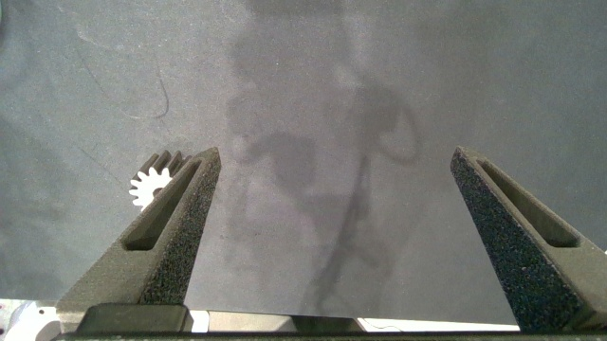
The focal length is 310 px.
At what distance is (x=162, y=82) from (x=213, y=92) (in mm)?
37

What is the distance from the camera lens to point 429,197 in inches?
11.16

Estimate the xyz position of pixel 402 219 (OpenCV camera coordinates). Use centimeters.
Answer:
(9.1, 4.6, 29.4)

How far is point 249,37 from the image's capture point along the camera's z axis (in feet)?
0.688

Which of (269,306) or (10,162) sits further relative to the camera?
(269,306)

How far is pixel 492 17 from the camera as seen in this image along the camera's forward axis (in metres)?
0.210

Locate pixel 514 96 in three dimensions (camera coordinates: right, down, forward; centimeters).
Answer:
(16.1, -5.8, 23.8)

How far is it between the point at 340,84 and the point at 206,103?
0.332 feet

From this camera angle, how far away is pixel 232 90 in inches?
8.94

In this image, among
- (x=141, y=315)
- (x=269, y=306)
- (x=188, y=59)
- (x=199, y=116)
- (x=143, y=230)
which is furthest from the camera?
(x=269, y=306)

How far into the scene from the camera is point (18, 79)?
0.217 metres

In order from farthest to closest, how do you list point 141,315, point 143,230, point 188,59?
point 188,59
point 143,230
point 141,315

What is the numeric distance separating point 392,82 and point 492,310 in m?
0.320

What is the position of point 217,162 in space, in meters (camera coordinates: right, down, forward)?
(-0.037, -0.003, 0.125)

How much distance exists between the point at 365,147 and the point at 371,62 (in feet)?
0.223

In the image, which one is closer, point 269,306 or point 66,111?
point 66,111

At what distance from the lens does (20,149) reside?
24.4 cm

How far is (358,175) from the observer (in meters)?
0.269

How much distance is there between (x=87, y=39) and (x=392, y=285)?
35.2 centimetres

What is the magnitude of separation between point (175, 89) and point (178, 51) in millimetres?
27

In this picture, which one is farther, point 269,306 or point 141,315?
point 269,306

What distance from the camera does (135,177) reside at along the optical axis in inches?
9.04

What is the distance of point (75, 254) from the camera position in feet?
0.985
